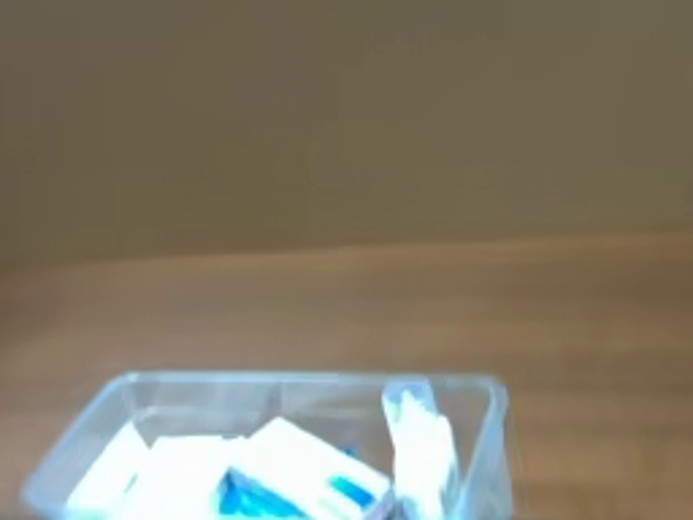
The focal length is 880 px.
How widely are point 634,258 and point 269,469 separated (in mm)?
398

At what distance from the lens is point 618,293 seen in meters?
0.757

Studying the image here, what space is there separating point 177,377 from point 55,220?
1.646 feet

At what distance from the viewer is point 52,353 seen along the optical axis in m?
0.966

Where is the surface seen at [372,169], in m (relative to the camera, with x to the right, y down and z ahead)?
(0.030, -0.090, 0.902)

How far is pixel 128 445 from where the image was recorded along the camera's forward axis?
27.38 inches

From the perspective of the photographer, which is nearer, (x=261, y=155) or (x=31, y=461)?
(x=31, y=461)

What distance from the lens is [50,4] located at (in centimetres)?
92.6

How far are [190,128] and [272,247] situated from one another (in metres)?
0.155

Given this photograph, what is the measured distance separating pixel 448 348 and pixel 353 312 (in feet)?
0.411

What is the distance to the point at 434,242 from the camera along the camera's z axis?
3.032 feet

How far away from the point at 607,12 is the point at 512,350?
29.7 centimetres

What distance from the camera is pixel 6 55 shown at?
3.228 feet

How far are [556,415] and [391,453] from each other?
13.0 centimetres

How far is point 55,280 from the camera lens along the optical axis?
111.1 cm

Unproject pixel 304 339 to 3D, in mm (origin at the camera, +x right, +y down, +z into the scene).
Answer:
(-35, 76, 844)

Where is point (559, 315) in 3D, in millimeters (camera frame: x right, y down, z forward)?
(189, 49, 757)

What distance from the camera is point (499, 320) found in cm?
77.6

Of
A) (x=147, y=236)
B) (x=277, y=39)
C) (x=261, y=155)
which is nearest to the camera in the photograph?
(x=277, y=39)

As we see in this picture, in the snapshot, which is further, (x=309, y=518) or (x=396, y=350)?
(x=396, y=350)

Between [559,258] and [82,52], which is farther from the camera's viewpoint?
[82,52]

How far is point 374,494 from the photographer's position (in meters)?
0.564

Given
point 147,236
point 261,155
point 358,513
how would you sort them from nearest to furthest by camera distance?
point 358,513, point 261,155, point 147,236
